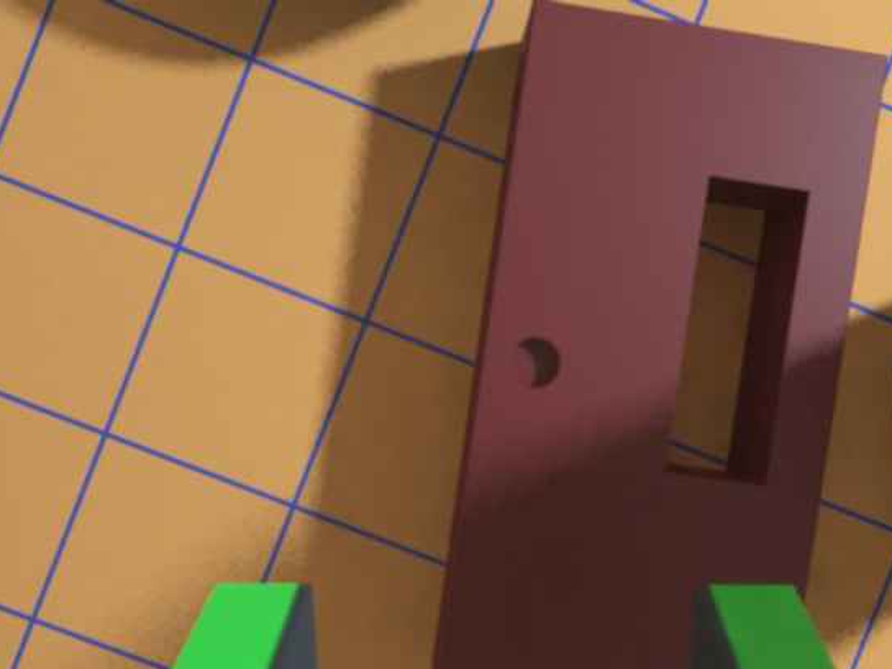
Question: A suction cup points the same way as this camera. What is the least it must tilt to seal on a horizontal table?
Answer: ~2 deg

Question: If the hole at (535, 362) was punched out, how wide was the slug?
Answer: ~0.4in

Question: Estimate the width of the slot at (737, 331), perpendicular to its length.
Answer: ~0.7in

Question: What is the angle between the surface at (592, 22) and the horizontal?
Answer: ~0 deg

